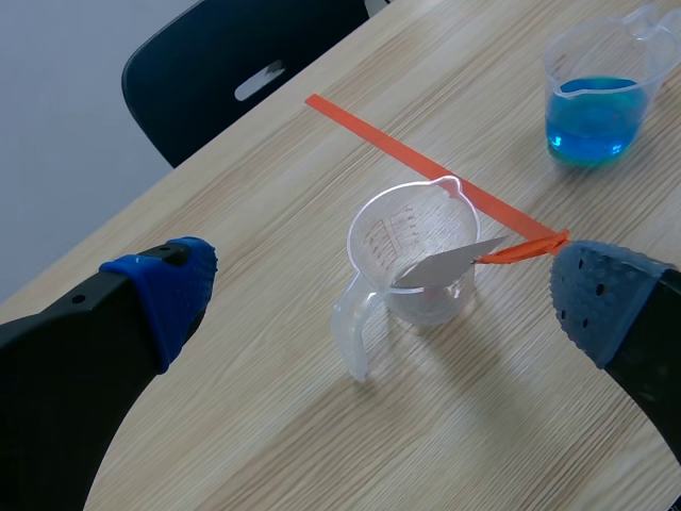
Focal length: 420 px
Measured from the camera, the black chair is 67.5cm away.
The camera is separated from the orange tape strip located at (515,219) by 37.5cm.
